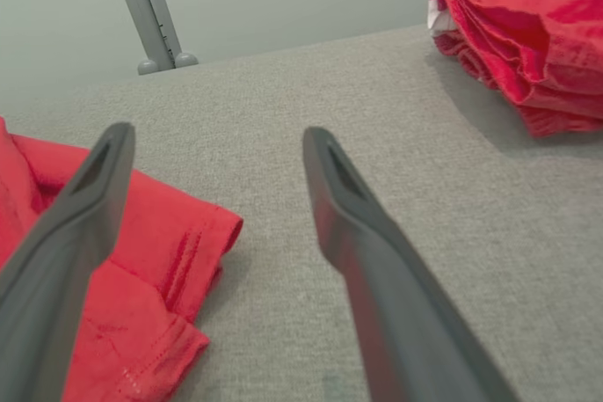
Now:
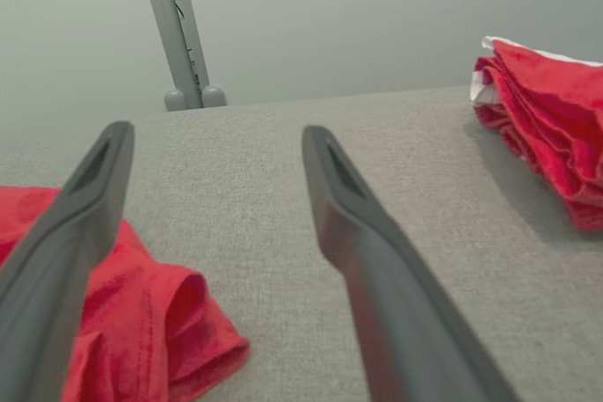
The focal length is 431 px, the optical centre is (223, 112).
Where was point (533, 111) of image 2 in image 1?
[484, 26]
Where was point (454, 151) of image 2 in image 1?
[416, 80]
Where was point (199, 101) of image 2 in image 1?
[172, 65]
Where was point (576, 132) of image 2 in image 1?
[524, 39]
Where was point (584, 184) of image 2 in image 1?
[533, 86]
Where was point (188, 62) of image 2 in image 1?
[158, 30]
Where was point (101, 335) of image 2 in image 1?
hidden
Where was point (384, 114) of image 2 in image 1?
[348, 55]
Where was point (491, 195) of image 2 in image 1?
[451, 115]
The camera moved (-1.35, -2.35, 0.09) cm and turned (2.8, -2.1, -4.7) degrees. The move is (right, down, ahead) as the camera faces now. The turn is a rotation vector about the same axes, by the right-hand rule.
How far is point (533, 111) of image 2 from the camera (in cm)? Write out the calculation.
Match in image 1: (484, 26)
Lens distortion: small
With the camera's turn undone = (484, 26) rotated by (-2.8, 2.1, 4.7) degrees = (509, 69)
Parallax in y = 69 - 111 = -42 px
Pixels from centre = 69 - 112 = -43 px
Depth = (focal length * move down - pixels from centre * move ahead) / parallax = (431 * (-2.35) - (-43) * 0.09) / (-42) = (-1012.85 - (-3.87)) / (-42) = -1008.98 / (-42) = 24.0 cm
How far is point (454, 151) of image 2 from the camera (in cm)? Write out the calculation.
Match in image 1: (416, 80)
Lens distortion: small
With the camera's turn undone = (416, 80) rotated by (-2.8, 2.1, 4.7) degrees = (436, 118)
Parallax in y = 118 - 151 = -33 px
Pixels from centre = 118 - 112 = 6 px
Depth = (focal length * move down - pixels from centre * move ahead) / parallax = (431 * (-2.35) - 6 * 0.09) / (-33) = (-1012.85 - 0.54) / (-33) = -1013.39 / (-33) = 30.7 cm
